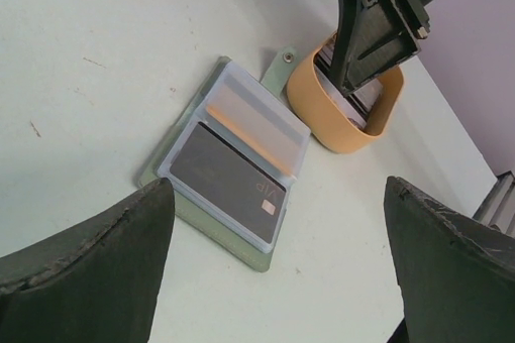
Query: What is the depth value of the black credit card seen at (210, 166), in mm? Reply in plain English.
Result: The range from the camera to the black credit card seen at (210, 166) is 293 millimeters.
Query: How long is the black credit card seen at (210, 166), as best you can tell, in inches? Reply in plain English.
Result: At its longest, the black credit card seen at (210, 166) measures roughly 3.4 inches.
